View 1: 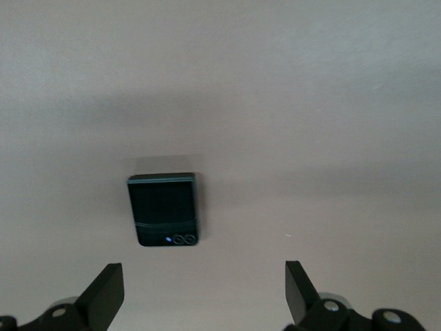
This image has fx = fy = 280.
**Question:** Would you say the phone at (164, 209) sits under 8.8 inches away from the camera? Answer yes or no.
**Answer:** No

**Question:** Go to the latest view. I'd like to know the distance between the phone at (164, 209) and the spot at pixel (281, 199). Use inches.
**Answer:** 5.0

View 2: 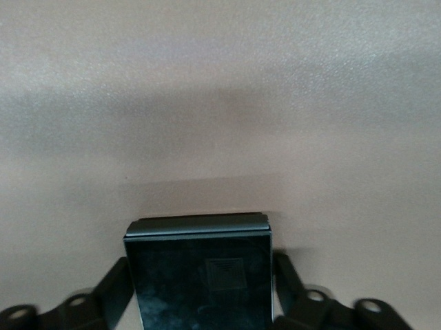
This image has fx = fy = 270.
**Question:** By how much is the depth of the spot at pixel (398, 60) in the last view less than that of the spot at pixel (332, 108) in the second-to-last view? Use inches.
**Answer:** 6.2

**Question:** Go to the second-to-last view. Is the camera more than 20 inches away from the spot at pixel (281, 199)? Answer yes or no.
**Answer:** No

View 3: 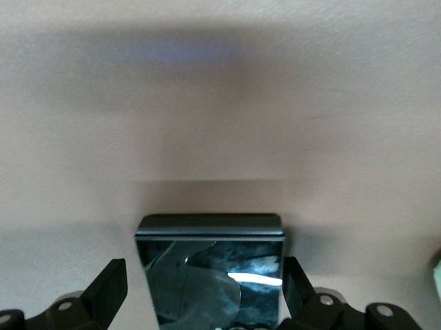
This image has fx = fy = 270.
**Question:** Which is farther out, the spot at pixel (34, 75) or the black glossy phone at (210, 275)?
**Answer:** black glossy phone at (210, 275)

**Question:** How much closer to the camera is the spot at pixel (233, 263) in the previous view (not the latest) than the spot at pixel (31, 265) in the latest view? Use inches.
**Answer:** 1.3

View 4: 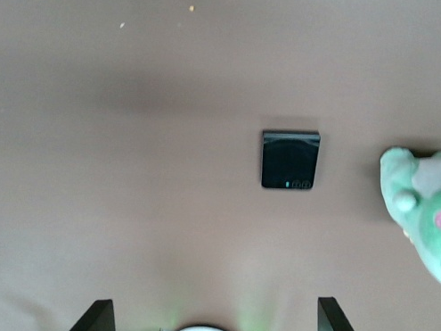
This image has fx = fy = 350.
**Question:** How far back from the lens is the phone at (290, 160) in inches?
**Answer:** 17.4

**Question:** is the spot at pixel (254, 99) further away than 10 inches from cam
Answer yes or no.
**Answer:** Yes

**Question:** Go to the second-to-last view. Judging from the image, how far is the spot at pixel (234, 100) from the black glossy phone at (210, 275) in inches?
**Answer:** 3.4

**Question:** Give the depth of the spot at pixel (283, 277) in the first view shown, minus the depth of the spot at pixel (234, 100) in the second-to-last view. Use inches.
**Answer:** 8.8

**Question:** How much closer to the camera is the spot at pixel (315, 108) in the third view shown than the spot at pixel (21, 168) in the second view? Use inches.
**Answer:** 1.0

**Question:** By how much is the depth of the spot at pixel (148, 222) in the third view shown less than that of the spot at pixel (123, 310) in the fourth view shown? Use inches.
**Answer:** 21.0

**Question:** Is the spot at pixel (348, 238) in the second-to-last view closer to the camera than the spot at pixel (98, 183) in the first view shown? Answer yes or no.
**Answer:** Yes

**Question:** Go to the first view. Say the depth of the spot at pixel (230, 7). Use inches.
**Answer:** 9.8

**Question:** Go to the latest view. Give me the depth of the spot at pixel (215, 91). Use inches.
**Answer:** 16.5

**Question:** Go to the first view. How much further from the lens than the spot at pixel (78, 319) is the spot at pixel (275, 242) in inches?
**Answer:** 8.7

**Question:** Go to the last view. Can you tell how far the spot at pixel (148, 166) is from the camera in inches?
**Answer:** 19.1

